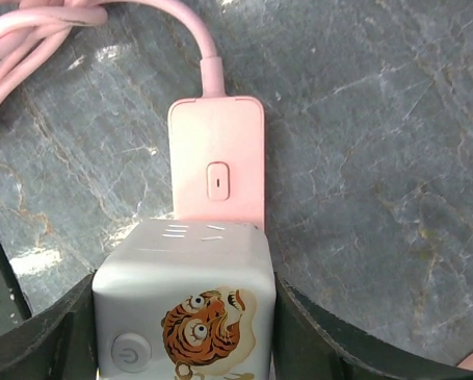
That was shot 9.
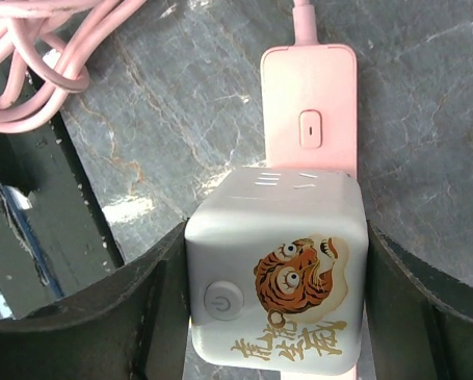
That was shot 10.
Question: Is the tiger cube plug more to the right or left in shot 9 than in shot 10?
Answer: left

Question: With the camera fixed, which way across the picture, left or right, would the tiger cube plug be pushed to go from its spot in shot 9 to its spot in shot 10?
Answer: right

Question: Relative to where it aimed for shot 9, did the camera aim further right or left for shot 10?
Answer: left

